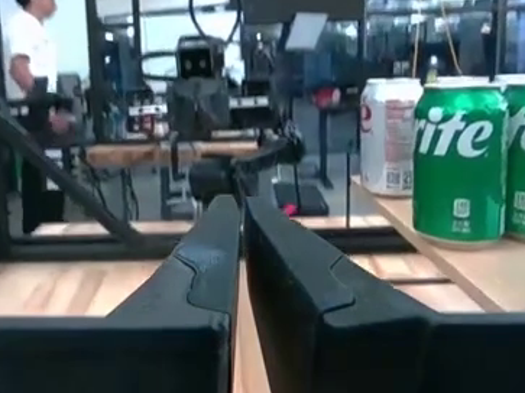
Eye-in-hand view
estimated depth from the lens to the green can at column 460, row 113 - 332 mm
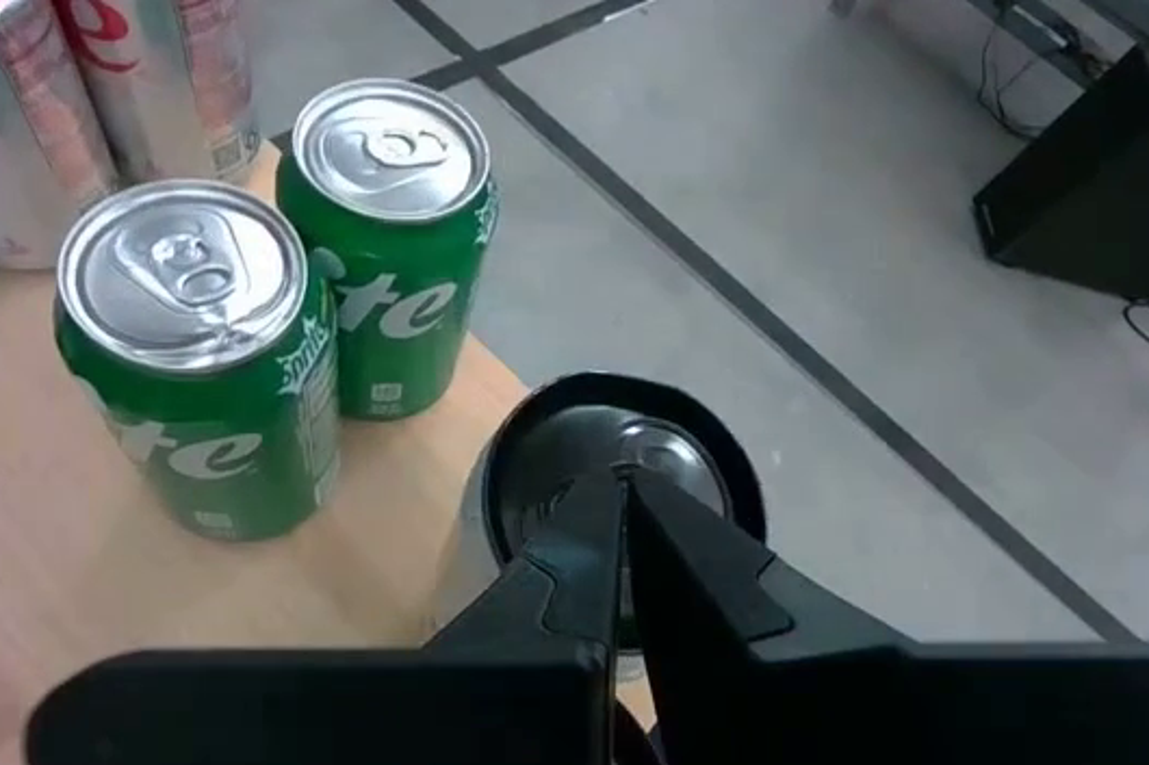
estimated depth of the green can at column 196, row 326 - 157 mm
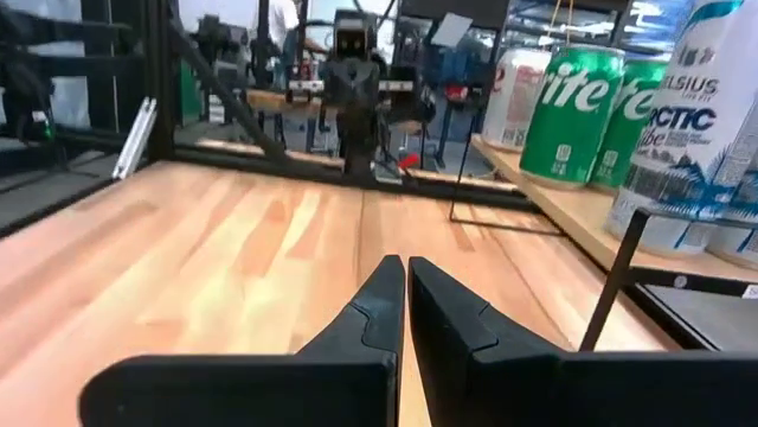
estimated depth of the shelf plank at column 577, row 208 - 306 mm
